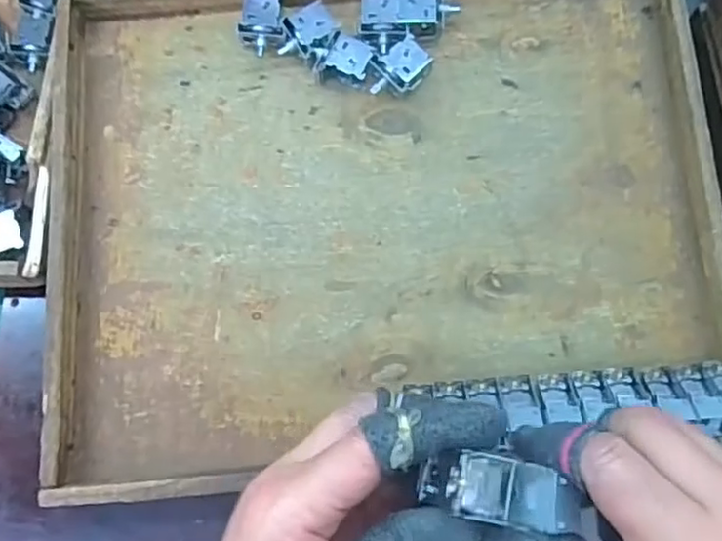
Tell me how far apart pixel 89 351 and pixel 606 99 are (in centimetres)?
44.8

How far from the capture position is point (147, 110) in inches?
19.79

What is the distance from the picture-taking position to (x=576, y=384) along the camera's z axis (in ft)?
1.43

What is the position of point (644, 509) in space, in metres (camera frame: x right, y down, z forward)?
(0.091, 0.076, 0.200)

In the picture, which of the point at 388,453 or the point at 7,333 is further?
the point at 7,333

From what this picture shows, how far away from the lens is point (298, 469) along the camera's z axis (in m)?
0.23

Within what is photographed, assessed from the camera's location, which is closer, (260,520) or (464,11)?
(260,520)

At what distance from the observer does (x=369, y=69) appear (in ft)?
1.59

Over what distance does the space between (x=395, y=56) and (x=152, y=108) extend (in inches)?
7.83

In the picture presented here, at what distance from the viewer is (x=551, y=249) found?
480mm

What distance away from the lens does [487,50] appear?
50.5cm

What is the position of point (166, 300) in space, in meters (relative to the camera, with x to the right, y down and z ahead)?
(-0.148, 0.023, 0.480)

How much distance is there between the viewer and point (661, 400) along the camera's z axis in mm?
420

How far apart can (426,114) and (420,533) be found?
0.35 metres

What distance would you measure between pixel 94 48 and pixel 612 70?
424mm

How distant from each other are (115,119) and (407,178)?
0.24 m

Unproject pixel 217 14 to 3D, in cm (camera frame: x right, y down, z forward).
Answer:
(-11.9, -21.2, 51.6)

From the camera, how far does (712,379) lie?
0.43 meters

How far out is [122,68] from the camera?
1.677 ft

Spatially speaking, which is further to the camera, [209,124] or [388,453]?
[209,124]

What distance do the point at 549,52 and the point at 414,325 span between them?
0.817 feet
